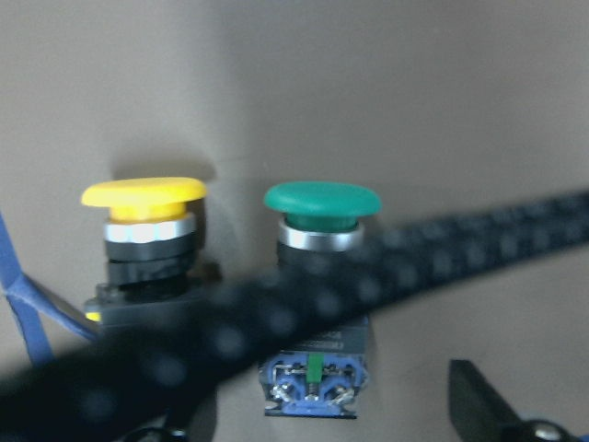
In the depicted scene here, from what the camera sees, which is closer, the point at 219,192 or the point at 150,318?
the point at 150,318

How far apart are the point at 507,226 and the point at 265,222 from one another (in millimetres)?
92

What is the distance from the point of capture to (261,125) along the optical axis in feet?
0.519

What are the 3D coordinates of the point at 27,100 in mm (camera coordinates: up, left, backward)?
(45, 100, -157)

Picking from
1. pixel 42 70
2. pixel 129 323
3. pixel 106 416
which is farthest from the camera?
pixel 42 70

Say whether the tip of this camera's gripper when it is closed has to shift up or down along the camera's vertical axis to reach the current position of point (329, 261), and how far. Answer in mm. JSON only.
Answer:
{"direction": "up", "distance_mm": 44}

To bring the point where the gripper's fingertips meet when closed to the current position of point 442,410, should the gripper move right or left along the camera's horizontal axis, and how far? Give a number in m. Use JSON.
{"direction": "right", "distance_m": 0.048}

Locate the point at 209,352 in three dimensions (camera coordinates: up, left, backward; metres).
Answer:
(-0.038, 0.026, -0.127)

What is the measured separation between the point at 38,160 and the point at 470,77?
16.4 centimetres

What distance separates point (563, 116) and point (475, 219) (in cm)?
4.9

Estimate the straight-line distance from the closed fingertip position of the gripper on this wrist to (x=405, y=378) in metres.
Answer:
0.036

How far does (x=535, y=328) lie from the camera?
17.1cm

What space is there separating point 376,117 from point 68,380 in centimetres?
12.6

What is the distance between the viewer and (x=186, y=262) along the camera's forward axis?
14.1cm

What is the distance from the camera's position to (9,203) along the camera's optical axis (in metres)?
0.163

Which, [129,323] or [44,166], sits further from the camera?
[44,166]

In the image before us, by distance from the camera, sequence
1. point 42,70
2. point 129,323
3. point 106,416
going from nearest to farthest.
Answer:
point 106,416
point 129,323
point 42,70

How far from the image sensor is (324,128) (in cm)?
15.8

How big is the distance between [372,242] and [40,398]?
0.114 meters

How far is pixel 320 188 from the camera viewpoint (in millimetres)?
149

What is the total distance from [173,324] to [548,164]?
0.478ft

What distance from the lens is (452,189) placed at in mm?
162

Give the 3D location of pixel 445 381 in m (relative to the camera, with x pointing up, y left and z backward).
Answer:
(-0.065, -0.061, -0.175)

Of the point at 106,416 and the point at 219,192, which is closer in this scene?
the point at 106,416

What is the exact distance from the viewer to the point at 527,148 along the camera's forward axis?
160mm

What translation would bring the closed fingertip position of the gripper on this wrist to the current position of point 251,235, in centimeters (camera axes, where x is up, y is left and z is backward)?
(5.3, 3.0, -0.4)

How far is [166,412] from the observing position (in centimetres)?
10.9
